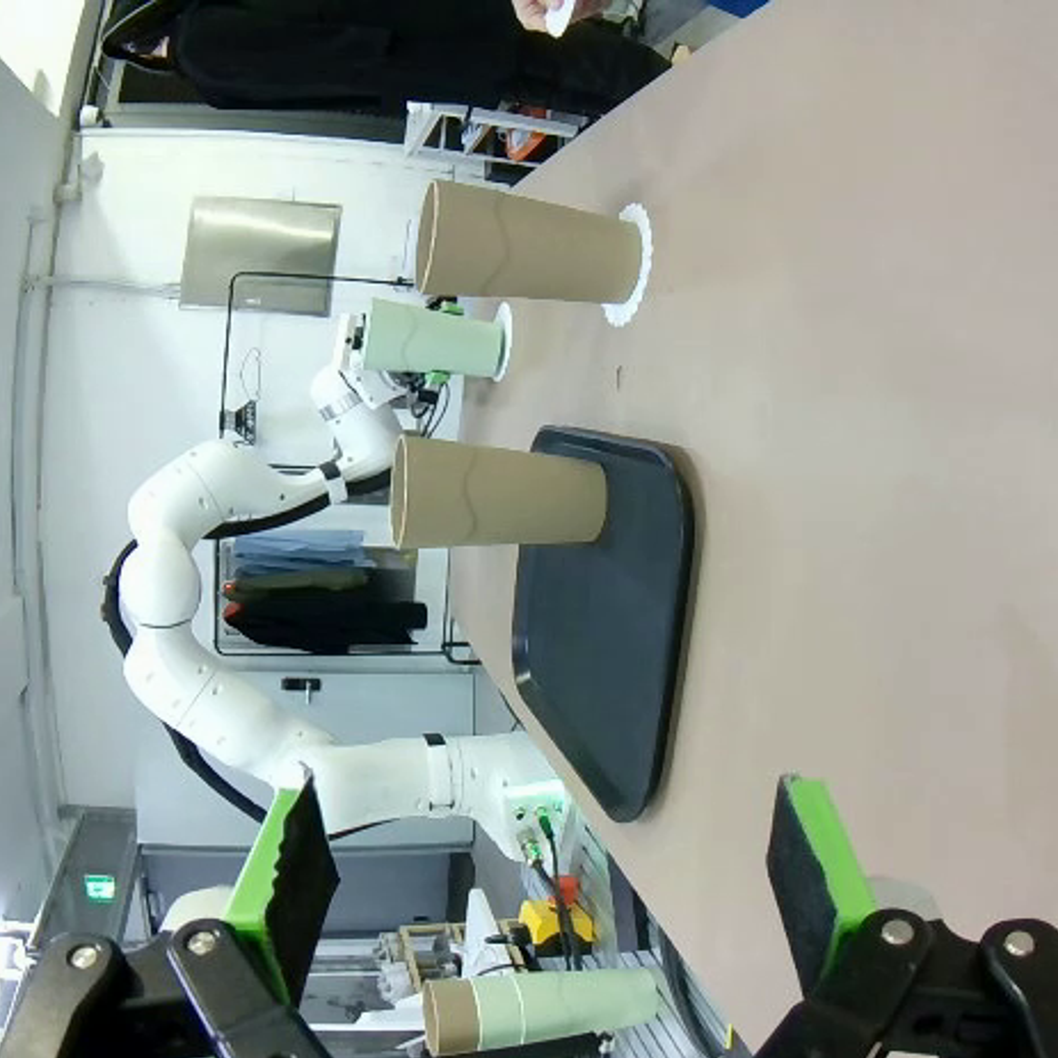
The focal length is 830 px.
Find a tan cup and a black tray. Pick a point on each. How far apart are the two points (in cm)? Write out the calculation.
Tan cup: pixel (485, 241), depth: about 53.3 cm
Black tray: pixel (597, 606), depth: about 63.8 cm
Gap across the image: about 26.5 cm
Depth gap = 63.8 - 53.3 = 10.5 cm
Distance = sqrt(gap across the image^2 + depth gap^2) = sqrt(26.5^2 + 10.5^2) = 28.5 cm
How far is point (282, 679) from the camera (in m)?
4.405
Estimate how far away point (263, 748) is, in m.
1.002
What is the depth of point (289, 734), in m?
1.024
